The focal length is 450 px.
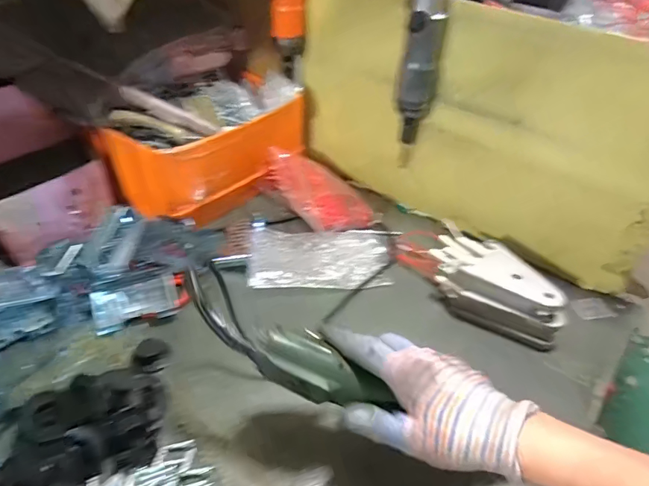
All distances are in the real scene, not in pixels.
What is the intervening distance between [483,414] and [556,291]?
22.7 centimetres

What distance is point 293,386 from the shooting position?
0.332 metres

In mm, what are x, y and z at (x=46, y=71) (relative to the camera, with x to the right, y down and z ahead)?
(-327, -202, 531)

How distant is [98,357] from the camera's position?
445 mm

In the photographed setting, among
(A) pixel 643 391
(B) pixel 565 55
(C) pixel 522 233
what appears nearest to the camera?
(B) pixel 565 55

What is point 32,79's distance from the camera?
52.7 cm

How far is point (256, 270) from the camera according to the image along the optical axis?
0.523 metres

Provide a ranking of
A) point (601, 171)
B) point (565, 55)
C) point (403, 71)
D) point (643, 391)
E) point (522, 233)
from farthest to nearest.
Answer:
1. point (643, 391)
2. point (522, 233)
3. point (403, 71)
4. point (601, 171)
5. point (565, 55)

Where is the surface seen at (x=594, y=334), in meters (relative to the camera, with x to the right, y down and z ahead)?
(0.292, 0.099, 0.485)

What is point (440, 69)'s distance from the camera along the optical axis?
1.723 ft

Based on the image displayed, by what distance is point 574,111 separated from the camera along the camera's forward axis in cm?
44.1

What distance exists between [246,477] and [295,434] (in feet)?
0.177

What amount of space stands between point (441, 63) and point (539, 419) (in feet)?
1.296

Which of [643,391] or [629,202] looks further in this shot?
[643,391]

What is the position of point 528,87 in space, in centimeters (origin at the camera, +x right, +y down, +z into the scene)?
(20.8, -15.8, 46.4)

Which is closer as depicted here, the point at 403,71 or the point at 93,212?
the point at 403,71

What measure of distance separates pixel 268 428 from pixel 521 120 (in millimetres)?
405

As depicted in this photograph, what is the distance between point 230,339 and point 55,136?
0.411 meters

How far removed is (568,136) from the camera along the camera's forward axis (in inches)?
18.16

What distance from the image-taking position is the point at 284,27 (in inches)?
23.24

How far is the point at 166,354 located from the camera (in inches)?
17.69

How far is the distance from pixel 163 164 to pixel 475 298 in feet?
1.277

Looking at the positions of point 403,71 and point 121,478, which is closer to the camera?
point 121,478
